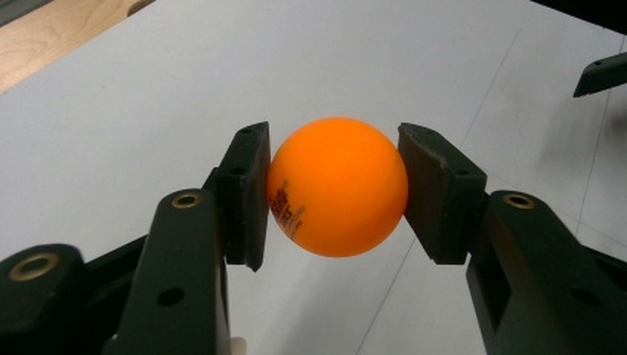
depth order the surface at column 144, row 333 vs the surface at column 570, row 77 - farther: The surface at column 570, row 77
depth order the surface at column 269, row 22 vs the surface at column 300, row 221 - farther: The surface at column 269, row 22
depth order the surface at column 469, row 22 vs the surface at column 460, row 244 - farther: The surface at column 469, row 22
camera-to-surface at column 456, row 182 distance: 7.8 centimetres
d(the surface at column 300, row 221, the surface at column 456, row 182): 3.9 centimetres
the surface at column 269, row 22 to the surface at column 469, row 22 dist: 20.3 centimetres
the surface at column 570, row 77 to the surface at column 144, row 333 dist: 38.3 centimetres
